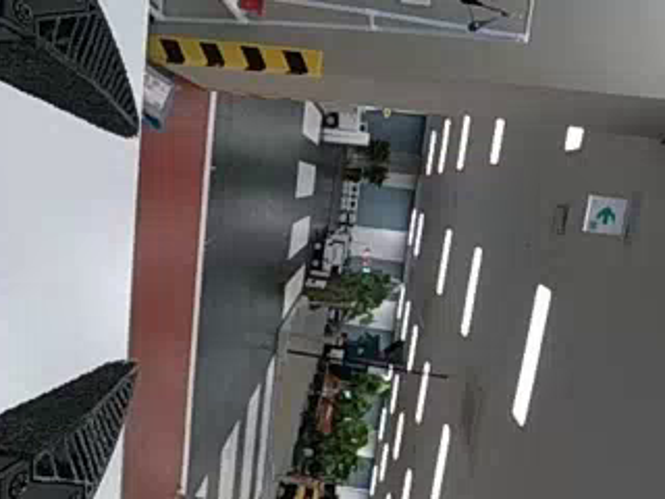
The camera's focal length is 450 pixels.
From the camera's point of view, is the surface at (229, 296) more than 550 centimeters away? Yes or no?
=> no
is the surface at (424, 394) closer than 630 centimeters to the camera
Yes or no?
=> no
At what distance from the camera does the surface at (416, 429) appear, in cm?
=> 839.5 centimeters
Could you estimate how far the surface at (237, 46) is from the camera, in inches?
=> 76.4 inches
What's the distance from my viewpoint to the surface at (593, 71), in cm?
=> 182.2 centimeters
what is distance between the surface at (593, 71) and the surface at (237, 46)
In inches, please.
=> 57.9 inches
